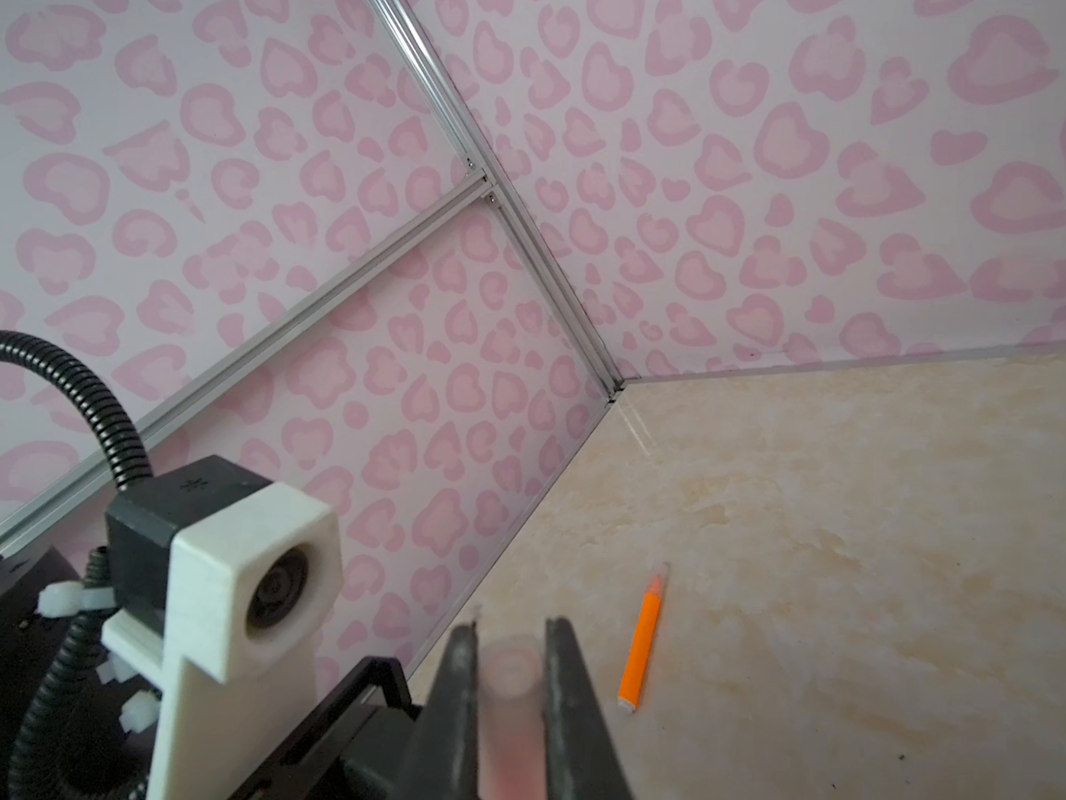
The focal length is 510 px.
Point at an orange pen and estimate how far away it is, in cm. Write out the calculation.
Position in the image: (628, 694)
Opposite edges: (626, 710), (659, 565)
Size in the image = √((659 - 626)² + (710 - 565)²) = 149 px
True size ≈ 13.1 cm
Distance from the camera = focal length · true size / size in the image = 510 · 13.1 / 149 = 44.8 cm
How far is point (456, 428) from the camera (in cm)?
77.4
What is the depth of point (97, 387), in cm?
16.5
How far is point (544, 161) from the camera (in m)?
0.755
